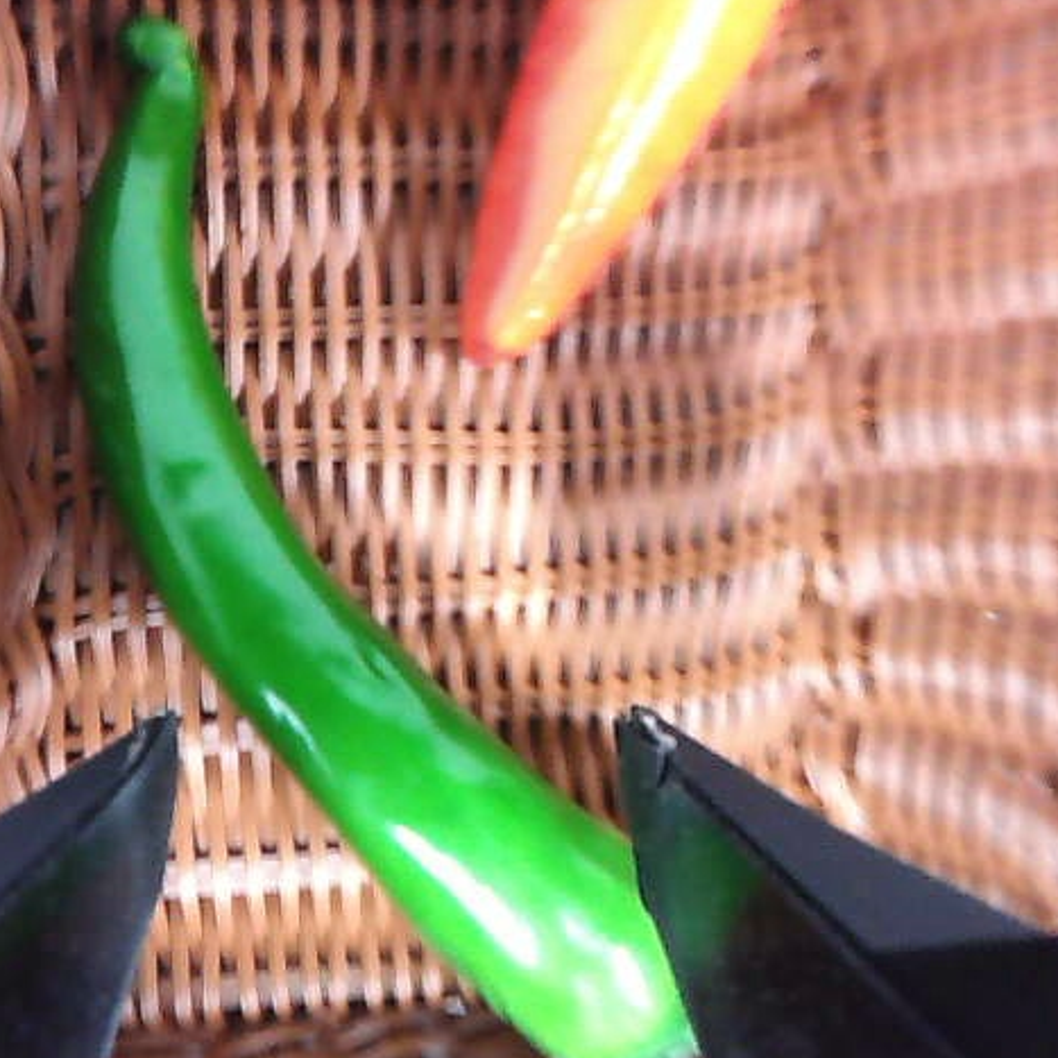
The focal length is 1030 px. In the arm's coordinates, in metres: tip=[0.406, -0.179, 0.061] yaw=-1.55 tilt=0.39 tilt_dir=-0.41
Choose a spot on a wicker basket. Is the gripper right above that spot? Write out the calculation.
Wicker basket: at (785, 501)
Going straight down, the gripper lands at: (388, 728)
Error right in the picture ≈ 0.077 m
Error up in the picture ≈ 0.032 m
Picture right, in the arm's axes = (cos(yaw), sin(yaw)) = (cos(-1.55), sin(-1.55)) = (0.021, -1.000)
Picture up, in the arm's axes = (-sin(yaw), cos(yaw)) = (1.000, 0.021)
Move = error right * picture right + error up * picture up = 0.077 * (0.021, -1.000) + 0.032 * (1.000, 0.021) = (0.034, -0.076) m
Goal = tip + move = (0.406, -0.179) + (0.034, -0.076) = (0.440, -0.255) m
Distance to move = sqrt(0.034^2 + (-0.076)^2) = 0.083 m
Lined up (within 0.02 m)? 0.083 >= 0.02, so no
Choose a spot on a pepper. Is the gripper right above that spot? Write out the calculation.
Pepper: at (628, 71)
Going straight down, the gripper lands at: (388, 728)
Error right in the picture ≈ 0.036 m
Error up in the picture ≈ 0.093 m
Picture right, in the arm's axes = (cos(yaw), sin(yaw)) = (cos(-1.55), sin(-1.55)) = (0.021, -1.000)
Picture up, in the arm's axes = (-sin(yaw), cos(yaw)) = (1.000, 0.021)
Move = error right * picture right + error up * picture up = 0.036 * (0.021, -1.000) + 0.093 * (1.000, 0.021) = (0.094, -0.034) m
Goal = tip + move = (0.406, -0.179) + (0.094, -0.034) = (0.500, -0.213) m
Distance to move = sqrt(0.094^2 + (-0.034)^2) = 0.100 m
Lined up (within 0.02 m)? 0.100 >= 0.02, so no
